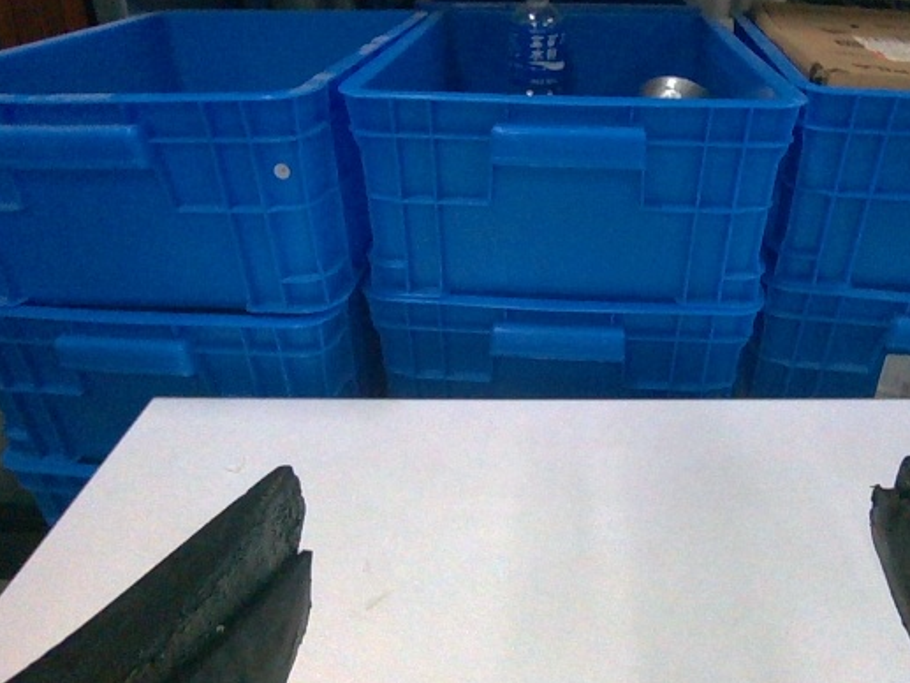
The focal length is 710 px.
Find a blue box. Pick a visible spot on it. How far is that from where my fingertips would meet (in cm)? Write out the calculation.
Where the fingertips would meet: pixel (599, 478), depth ≈ 10.0 cm
Blue box: pixel (597, 192), depth ≈ 49.8 cm
Forward = object depth - fingertip depth = 49.8 - 10.0 = 39.8 cm
Right of the fingertips ≈ 3.3 cm
Down from the fingertips ≈ -11.0 cm
Straight-line distance = √(forward² + right² + down²) = √(39.8² + 3.3² + (-11.0)²) = 41.4 cm
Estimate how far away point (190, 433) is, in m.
0.49
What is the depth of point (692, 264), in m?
0.53
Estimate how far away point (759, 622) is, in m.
0.37
